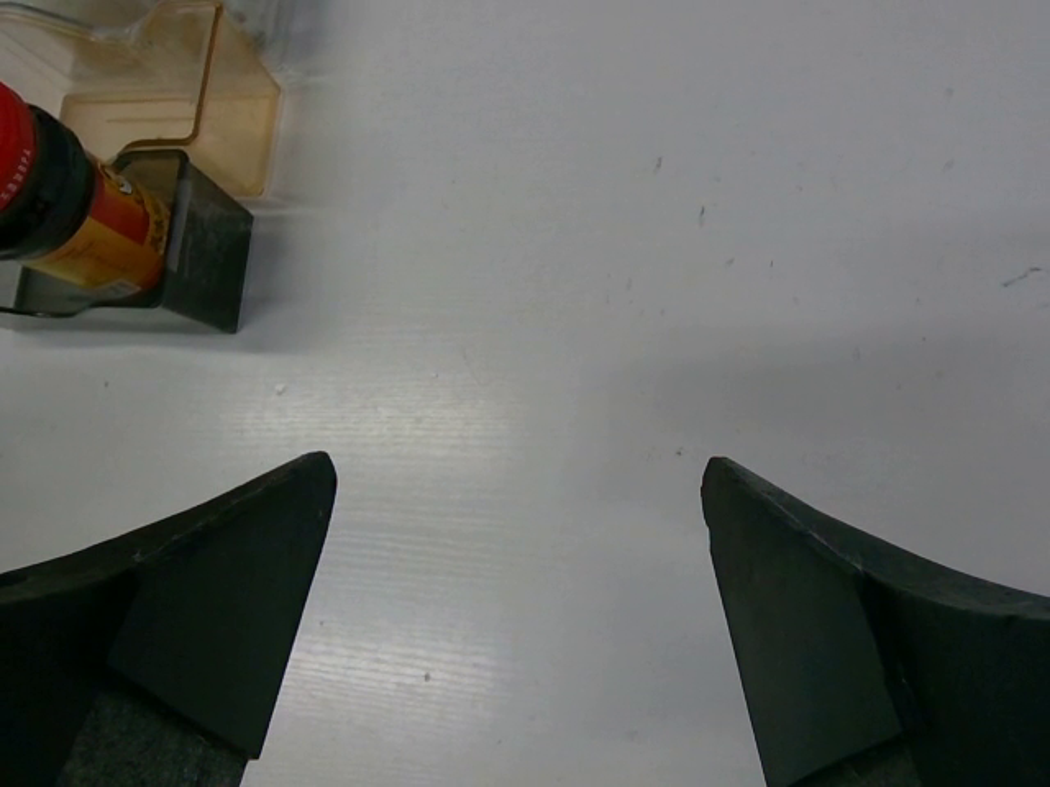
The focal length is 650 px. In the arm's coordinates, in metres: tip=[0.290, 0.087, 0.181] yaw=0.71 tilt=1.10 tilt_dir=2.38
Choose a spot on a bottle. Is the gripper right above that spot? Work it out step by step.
Bottle: at (77, 222)
Going straight down, the gripper lands at: (593, 502)
Gap right in the picture ~ -0.197 m
Gap up in the picture ~ 0.108 m
Picture right, in the arm's axes = (cos(yaw), sin(yaw)) = (cos(0.71), sin(0.71)) = (0.758, 0.652)
Picture up, in the arm's axes = (-sin(yaw), cos(yaw)) = (-0.652, 0.758)
Move = gap right * picture right + gap up * picture up = -0.197 * (0.758, 0.652) + 0.108 * (-0.652, 0.758) = (-0.220, -0.047) m
New position = tip + move = (0.290, 0.087) + (-0.220, -0.047) = (0.070, 0.040) m
Length of the move = sqrt((-0.220)**2 + (-0.047)**2) = 0.225 m
Lined up (within 0.02 m)? 0.225 >= 0.02, so no
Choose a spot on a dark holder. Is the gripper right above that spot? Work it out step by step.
Dark holder: at (199, 295)
Going straight down, the gripper lands at: (593, 502)
Gap right in the picture ~ -0.194 m
Gap up in the picture ~ 0.101 m
Picture right, in the arm's axes = (cos(yaw), sin(yaw)) = (cos(0.71), sin(0.71)) = (0.758, 0.652)
Picture up, in the arm's axes = (-sin(yaw), cos(yaw)) = (-0.652, 0.758)
Move = gap right * picture right + gap up * picture up = -0.194 * (0.758, 0.652) + 0.101 * (-0.652, 0.758) = (-0.213, -0.050) m
New position = tip + move = (0.290, 0.087) + (-0.213, -0.050) = (0.077, 0.037) m
Length of the move = sqrt((-0.213)**2 + (-0.050)**2) = 0.219 m
Lined up (within 0.02 m)? 0.219 >= 0.02, so no
